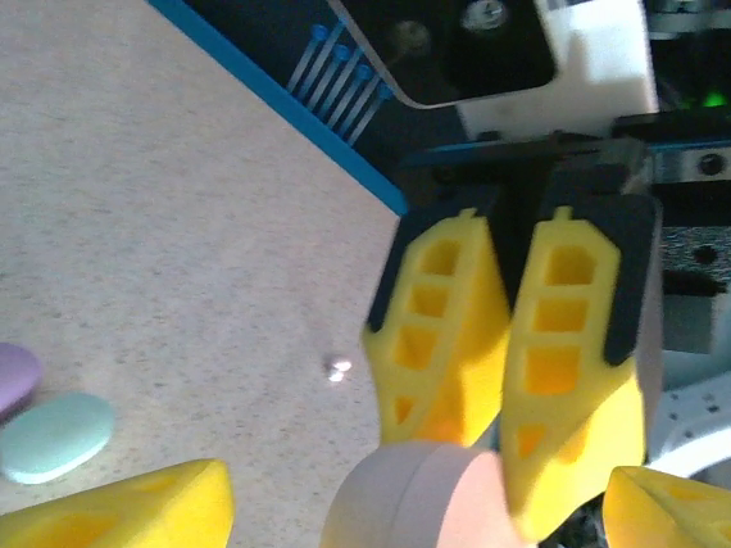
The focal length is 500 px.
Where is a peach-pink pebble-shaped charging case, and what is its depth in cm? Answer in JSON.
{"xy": [420, 538], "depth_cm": 7.3}
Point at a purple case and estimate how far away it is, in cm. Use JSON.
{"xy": [21, 368], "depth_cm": 29.8}
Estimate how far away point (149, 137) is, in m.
0.493
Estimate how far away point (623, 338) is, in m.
0.093
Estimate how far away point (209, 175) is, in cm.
51.2
